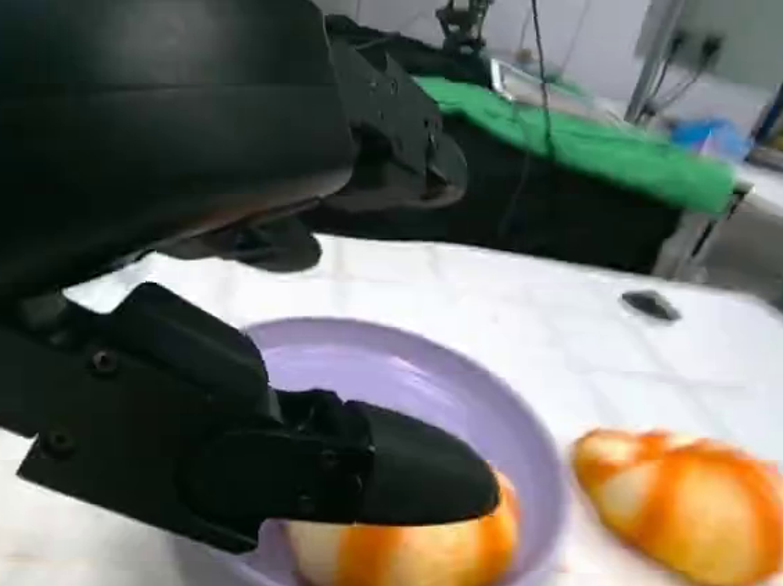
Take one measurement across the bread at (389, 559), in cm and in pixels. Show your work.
True size ≈ 9.0 cm
Edge pixels: (305, 581), (518, 526)
Apparent size = sqrt((518 - 305)^2 + (581 - 526)^2) = 220 px
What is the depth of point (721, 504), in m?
0.25
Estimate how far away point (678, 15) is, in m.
1.23
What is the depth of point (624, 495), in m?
0.27
